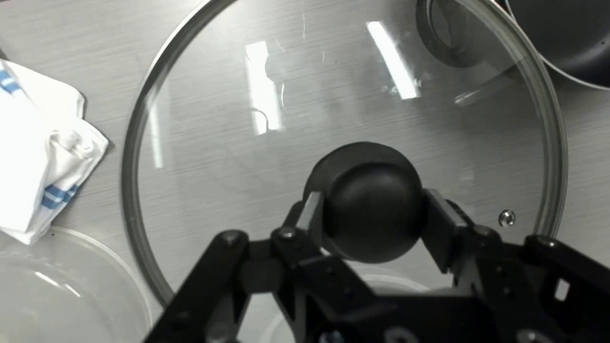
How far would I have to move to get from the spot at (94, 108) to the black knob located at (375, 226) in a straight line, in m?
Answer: Around 0.359 metres
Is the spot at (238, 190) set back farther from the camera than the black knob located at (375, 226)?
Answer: Yes
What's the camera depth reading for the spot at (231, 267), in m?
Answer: Around 0.104 metres
